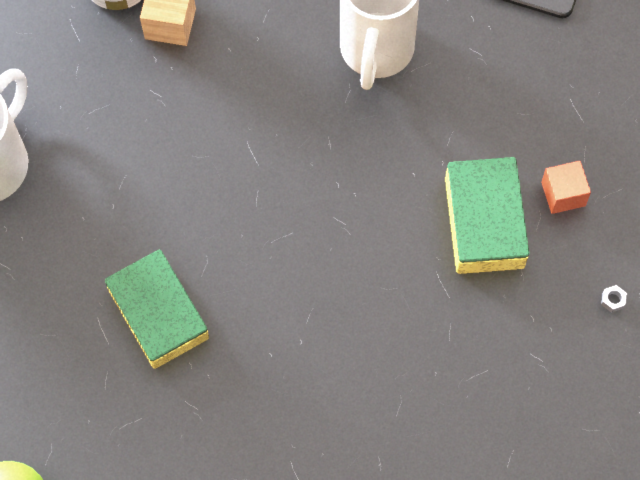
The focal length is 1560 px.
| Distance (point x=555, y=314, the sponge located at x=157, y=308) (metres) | 0.3 |
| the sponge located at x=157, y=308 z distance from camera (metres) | 1.3 |
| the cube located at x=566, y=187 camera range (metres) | 1.4 |
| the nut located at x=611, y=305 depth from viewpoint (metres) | 1.4 |
